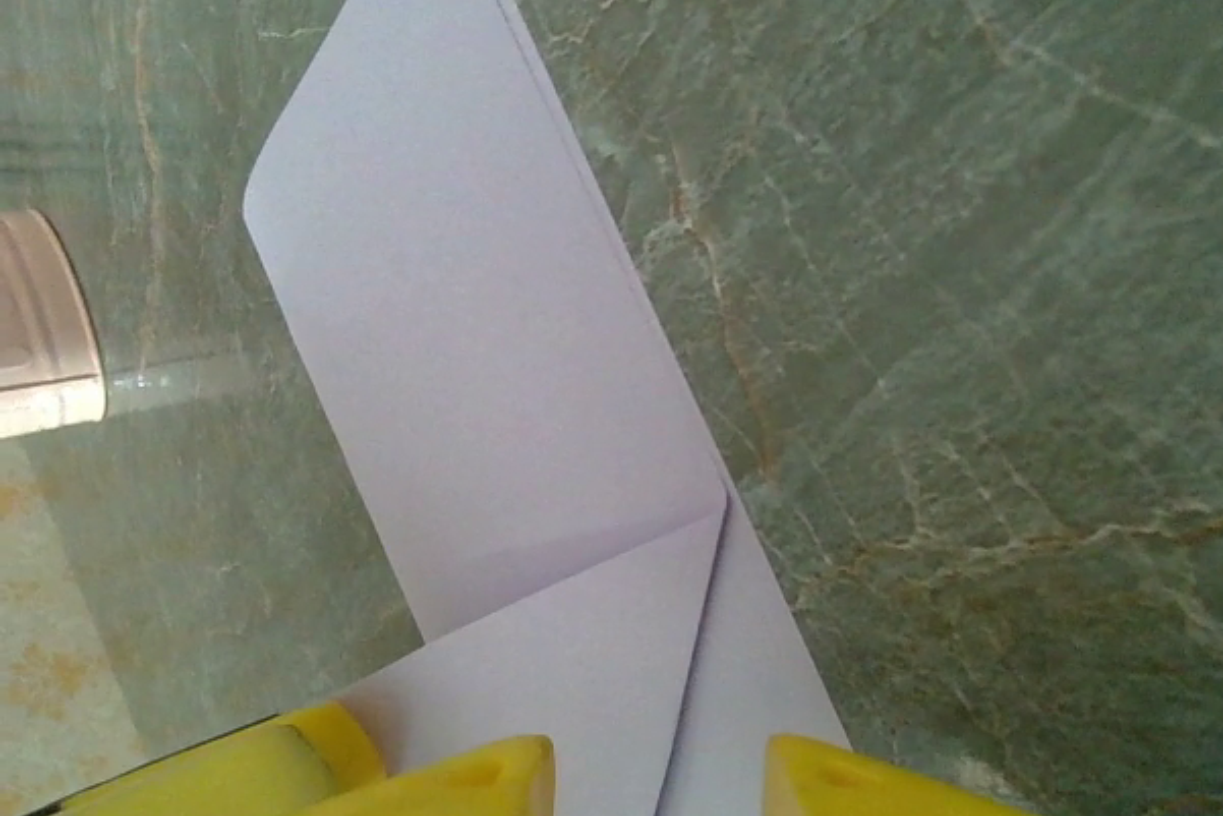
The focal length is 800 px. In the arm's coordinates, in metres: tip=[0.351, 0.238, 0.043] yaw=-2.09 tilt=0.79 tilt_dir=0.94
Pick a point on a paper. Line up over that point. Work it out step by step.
Paper: pixel (566, 536)
Going straight down, the gripper lands at: (785, 685)
Offset right in the image ≈ -0.045 m
Offset up in the image ≈ 0.008 m
Image right, in the arm's axes = (cos(yaw), sin(yaw)) = (cos(-2.09), sin(-2.09)) = (-0.496, -0.868)
Image up, in the arm's axes = (-sin(yaw), cos(yaw)) = (0.868, -0.496)
Move = offset right × image right + offset up × image up = -0.045 × (-0.496, -0.868) + 0.008 × (0.868, -0.496) = (0.029, 0.035) m
Target = tip + move = (0.351, 0.238) + (0.029, 0.035) = (0.380, 0.273) m
Length of the move = √(0.029² + 0.035²) = 0.045 m
Lined up to begin with (within 0.02 m)? 0.045 ≥ 0.02, so no
